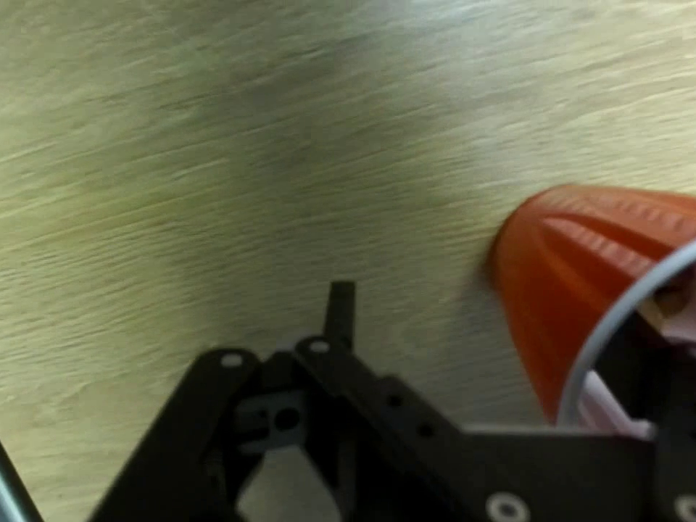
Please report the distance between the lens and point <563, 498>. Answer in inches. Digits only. 3.2
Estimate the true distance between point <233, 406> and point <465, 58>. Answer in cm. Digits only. 16.3
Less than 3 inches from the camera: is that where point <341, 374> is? no
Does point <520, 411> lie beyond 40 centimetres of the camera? no
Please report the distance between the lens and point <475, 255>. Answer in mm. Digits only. 231
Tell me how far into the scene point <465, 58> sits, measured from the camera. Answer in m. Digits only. 0.205
